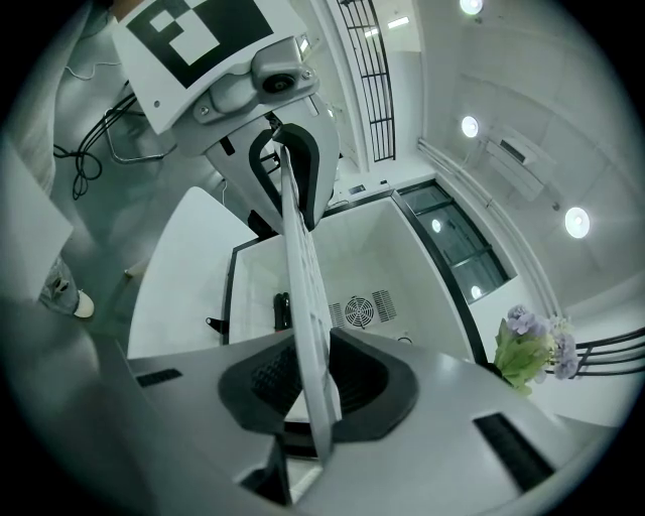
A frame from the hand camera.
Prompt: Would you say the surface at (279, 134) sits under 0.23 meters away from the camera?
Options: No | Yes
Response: Yes

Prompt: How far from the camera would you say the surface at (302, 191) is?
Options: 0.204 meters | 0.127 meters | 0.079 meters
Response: 0.127 meters

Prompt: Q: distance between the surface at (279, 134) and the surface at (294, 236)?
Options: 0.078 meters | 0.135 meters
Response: 0.078 meters

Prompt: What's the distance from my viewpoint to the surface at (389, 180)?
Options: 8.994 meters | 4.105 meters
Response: 4.105 meters

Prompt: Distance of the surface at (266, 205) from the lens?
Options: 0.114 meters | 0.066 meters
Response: 0.114 meters

